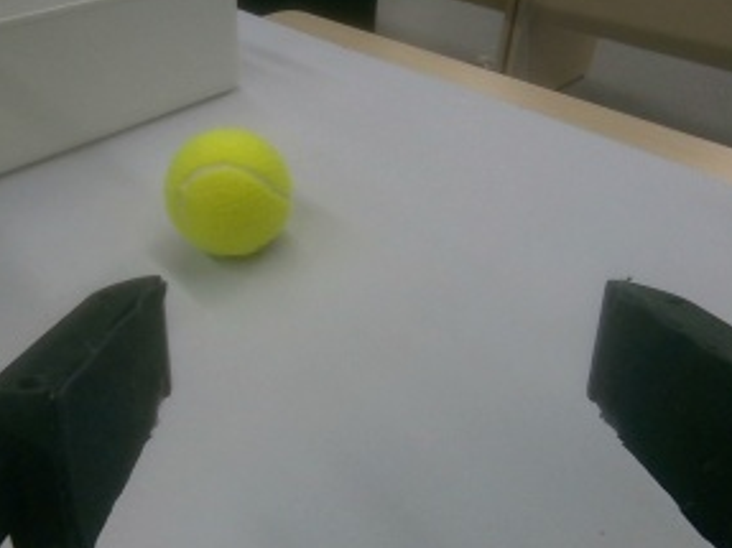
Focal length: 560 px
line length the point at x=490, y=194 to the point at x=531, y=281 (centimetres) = 8
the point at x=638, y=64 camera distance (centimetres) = 238
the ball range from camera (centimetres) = 26
